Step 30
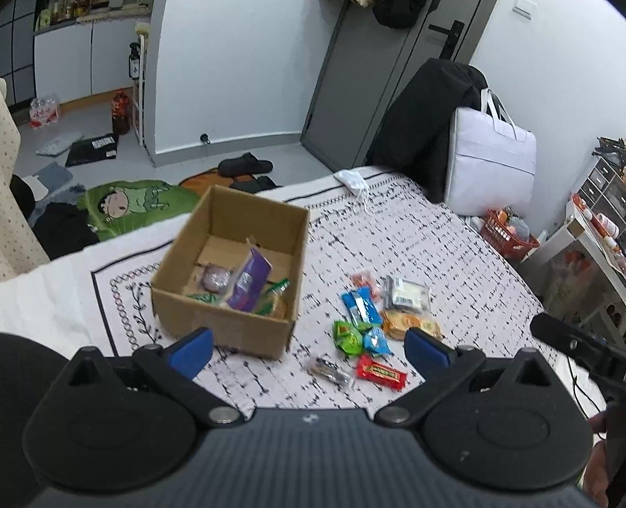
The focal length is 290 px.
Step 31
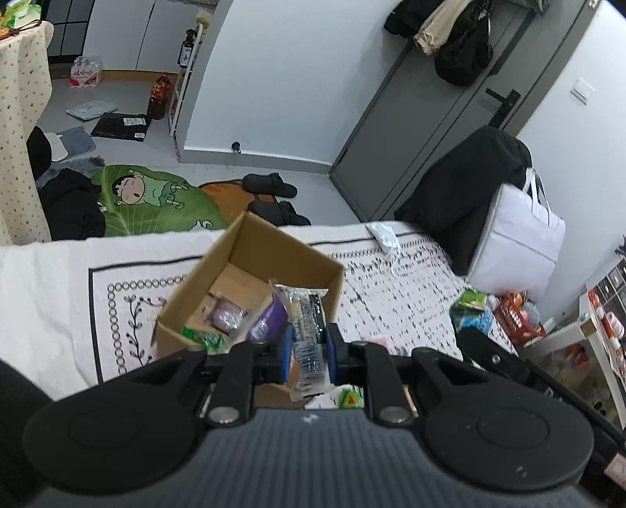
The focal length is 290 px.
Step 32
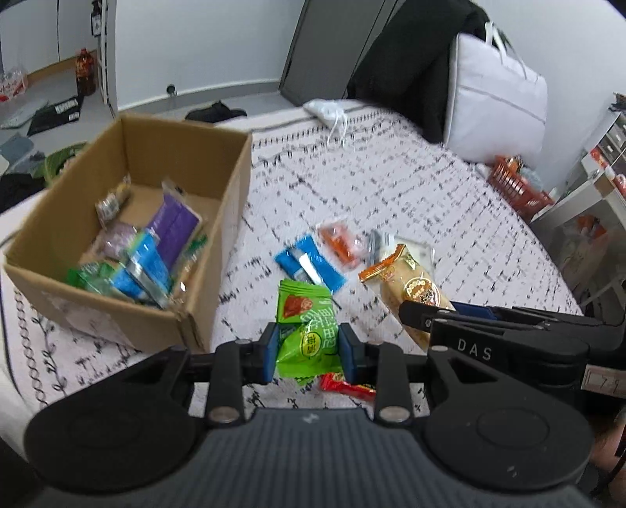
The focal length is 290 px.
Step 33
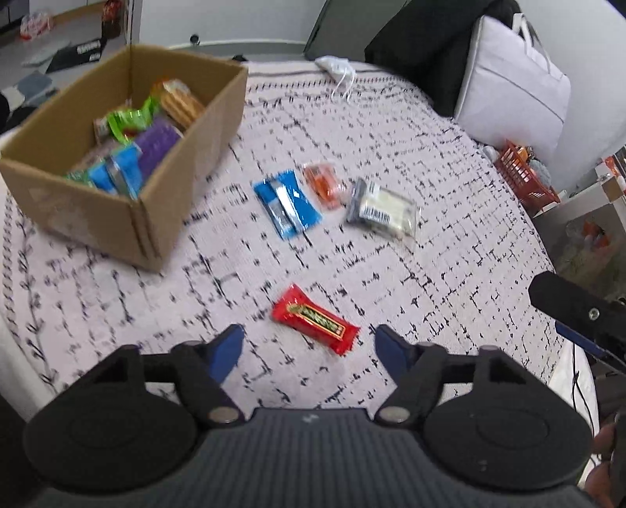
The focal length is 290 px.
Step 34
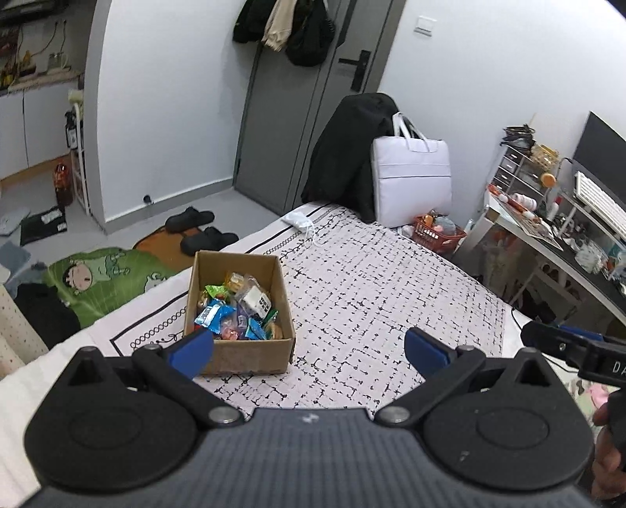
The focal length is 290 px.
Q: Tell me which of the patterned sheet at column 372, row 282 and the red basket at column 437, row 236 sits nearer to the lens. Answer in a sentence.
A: The patterned sheet is closest.
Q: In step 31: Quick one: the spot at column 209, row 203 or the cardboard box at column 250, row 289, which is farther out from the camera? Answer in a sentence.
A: The spot at column 209, row 203 is more distant.
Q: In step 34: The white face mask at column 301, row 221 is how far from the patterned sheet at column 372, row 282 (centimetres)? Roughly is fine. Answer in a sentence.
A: The distance is about 24 centimetres.
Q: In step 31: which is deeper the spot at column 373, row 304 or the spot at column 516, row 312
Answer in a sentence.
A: The spot at column 516, row 312 is farther.
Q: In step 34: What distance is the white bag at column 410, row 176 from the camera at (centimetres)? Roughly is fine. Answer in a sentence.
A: I'd estimate 87 centimetres.
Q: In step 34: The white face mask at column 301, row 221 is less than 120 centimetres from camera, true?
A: yep
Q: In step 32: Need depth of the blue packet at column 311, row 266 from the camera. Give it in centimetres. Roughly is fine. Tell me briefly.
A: Close to 28 centimetres.
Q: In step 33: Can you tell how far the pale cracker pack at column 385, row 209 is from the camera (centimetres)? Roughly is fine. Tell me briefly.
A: 30 centimetres from the camera.
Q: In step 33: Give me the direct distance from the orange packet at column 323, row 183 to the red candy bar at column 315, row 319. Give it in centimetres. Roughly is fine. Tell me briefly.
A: Estimated: 15 centimetres.
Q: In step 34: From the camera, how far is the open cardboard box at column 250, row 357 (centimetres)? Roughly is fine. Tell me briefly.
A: Maybe 39 centimetres.
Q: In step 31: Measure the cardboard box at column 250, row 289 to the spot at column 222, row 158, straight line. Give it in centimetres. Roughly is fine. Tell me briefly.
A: About 113 centimetres, straight-line.
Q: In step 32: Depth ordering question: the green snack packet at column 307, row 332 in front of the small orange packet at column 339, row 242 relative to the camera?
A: yep
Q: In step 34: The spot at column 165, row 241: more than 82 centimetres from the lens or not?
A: yep
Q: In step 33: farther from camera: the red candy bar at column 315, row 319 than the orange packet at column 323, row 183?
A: nope
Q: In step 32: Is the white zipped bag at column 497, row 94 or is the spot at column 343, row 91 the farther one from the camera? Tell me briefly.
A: Farther: the spot at column 343, row 91
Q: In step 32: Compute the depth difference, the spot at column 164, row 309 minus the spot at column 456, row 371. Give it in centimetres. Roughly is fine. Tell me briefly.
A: 11 centimetres more distance.
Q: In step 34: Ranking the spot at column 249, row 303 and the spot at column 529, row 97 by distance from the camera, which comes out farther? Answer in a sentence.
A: The spot at column 529, row 97 lies farther out.
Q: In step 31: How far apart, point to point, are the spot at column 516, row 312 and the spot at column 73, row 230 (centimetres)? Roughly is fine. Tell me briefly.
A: About 124 centimetres.
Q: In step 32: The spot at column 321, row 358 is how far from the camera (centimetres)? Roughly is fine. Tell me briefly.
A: Around 14 centimetres.
